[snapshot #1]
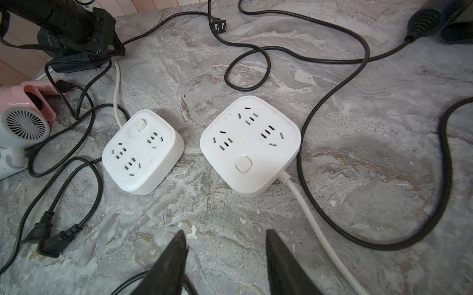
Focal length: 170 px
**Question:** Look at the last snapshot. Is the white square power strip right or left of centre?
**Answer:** left

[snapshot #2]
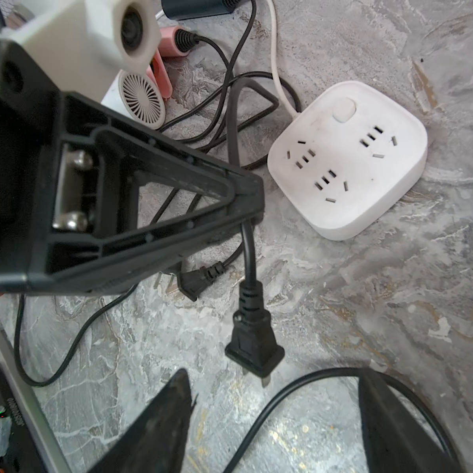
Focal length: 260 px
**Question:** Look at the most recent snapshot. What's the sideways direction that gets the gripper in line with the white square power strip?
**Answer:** right

